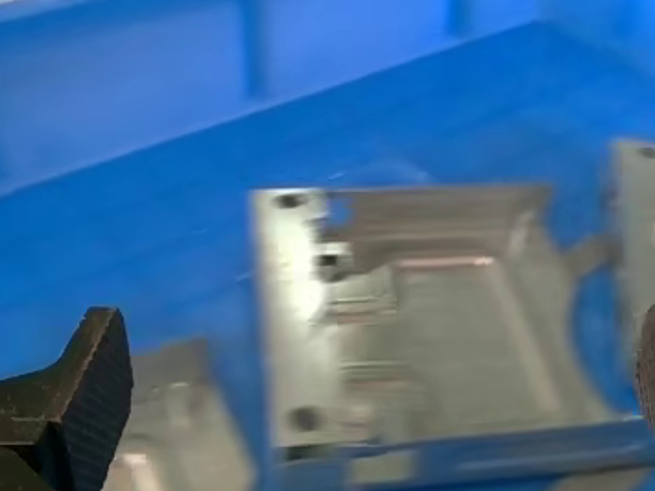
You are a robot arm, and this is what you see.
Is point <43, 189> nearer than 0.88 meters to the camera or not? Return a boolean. true
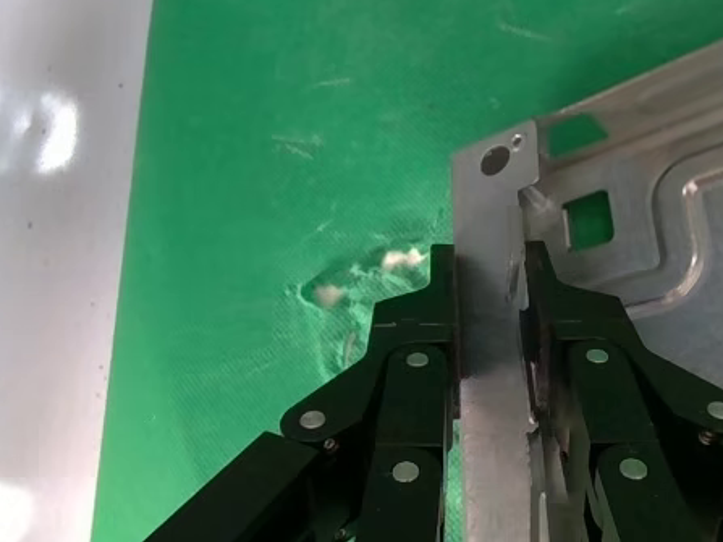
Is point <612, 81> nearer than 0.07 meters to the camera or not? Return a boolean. false
